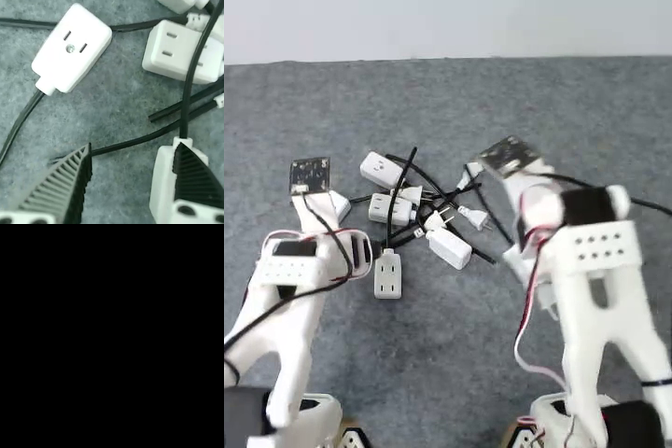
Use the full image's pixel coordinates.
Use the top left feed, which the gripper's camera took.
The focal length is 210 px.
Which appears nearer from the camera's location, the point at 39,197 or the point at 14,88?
the point at 39,197

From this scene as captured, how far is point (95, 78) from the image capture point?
0.405 feet

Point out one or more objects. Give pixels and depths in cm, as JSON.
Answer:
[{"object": "white outlet block", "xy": [163, 182], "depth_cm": 11.4}]

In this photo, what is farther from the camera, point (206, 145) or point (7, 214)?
point (206, 145)

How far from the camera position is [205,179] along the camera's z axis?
8.4 cm

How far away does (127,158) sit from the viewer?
0.432ft

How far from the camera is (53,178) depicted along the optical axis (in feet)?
0.292

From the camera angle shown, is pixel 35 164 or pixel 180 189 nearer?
pixel 180 189

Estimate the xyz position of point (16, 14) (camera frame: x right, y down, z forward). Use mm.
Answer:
(-52, -53, 115)

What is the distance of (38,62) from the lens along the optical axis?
0.108 m

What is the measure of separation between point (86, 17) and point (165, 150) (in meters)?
0.082

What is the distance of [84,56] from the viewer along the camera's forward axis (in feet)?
0.358

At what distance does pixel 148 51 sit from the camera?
118 mm

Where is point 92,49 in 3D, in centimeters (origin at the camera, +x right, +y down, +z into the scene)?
(-1.0, -3.2, 10.9)

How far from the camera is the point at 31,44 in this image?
0.386ft

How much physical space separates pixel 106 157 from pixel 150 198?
1.42 inches

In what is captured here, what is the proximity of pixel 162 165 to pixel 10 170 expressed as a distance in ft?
0.293

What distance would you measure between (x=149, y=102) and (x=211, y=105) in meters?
0.038
